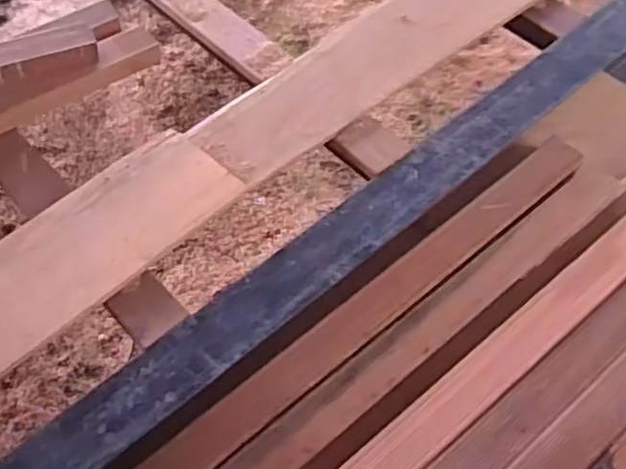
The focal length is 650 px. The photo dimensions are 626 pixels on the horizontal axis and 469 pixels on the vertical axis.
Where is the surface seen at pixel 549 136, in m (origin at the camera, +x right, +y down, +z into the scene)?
(0.412, -0.174, 1.282)

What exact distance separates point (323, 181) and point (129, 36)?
1.151 meters

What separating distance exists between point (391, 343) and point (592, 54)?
71.1cm

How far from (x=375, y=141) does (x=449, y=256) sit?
0.228 metres

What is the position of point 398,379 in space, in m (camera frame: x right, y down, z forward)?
(0.118, 0.215, 0.991)

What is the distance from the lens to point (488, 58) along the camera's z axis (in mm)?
2628

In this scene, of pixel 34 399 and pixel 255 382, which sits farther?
pixel 34 399

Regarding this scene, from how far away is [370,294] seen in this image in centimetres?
106.8

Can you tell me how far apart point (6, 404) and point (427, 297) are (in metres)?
1.282

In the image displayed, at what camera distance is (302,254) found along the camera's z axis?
3.380ft

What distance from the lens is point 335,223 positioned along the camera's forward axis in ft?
3.478

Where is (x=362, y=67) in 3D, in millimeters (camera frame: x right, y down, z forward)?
(77, -294, 1197)

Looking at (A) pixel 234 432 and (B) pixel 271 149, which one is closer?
(A) pixel 234 432

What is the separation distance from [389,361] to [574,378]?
0.261 m

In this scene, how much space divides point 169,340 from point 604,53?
980 mm

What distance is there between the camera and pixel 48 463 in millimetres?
814

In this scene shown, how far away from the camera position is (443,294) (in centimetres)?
108.9

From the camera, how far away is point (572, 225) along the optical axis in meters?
1.181

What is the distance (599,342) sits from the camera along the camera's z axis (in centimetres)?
106.4

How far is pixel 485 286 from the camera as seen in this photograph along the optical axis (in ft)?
3.621

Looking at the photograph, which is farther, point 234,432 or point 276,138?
point 276,138

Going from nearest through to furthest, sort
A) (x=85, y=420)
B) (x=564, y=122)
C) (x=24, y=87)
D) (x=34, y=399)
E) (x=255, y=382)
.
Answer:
(x=85, y=420) < (x=255, y=382) < (x=24, y=87) < (x=564, y=122) < (x=34, y=399)

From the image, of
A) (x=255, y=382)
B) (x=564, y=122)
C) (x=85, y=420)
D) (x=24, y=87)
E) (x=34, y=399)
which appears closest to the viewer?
(x=85, y=420)
